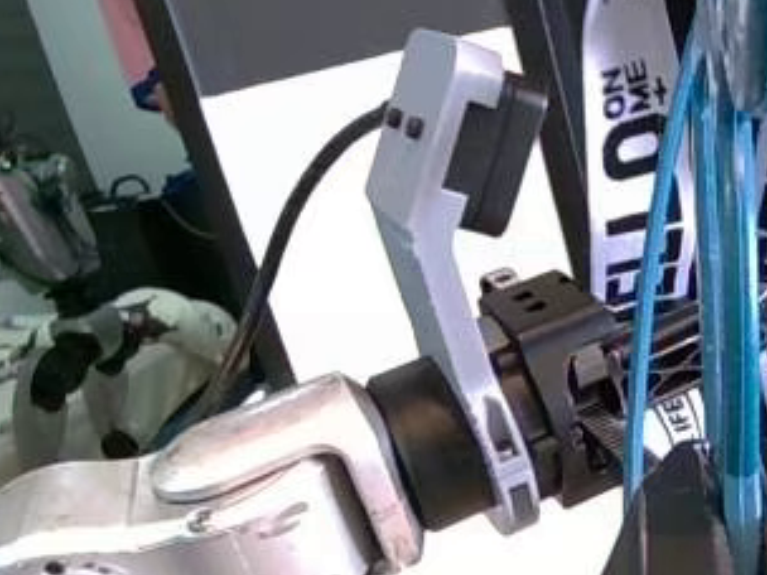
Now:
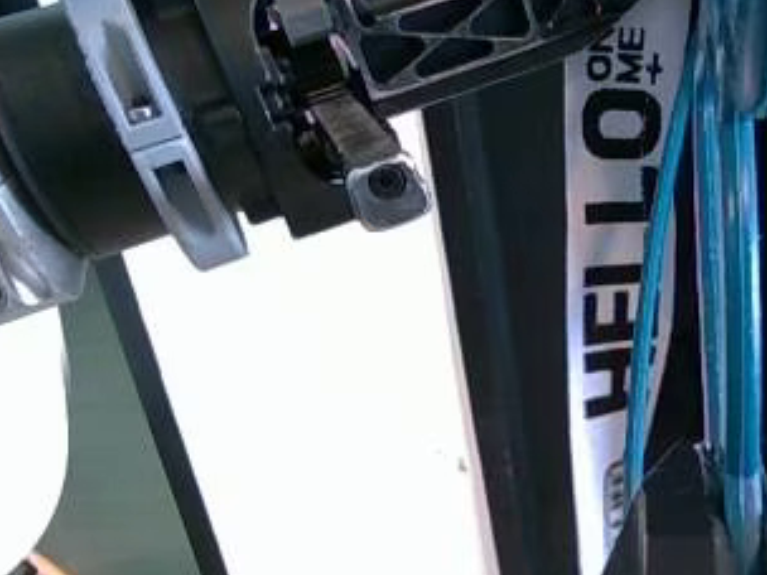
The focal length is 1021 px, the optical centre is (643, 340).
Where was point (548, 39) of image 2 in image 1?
moved
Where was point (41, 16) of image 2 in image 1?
moved
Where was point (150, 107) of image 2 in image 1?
moved
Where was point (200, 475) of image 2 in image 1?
out of view
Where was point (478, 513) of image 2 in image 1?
out of view
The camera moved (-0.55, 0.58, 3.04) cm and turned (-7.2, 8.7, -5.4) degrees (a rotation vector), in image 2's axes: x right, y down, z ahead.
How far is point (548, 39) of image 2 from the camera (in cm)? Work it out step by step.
Same point in image 1: it moved, so can't triangulate
Estimated depth ≈ 20.6 cm
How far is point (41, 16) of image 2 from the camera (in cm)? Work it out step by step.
Same point in image 1: it moved, so can't triangulate
Estimated depth ≈ 18.7 cm
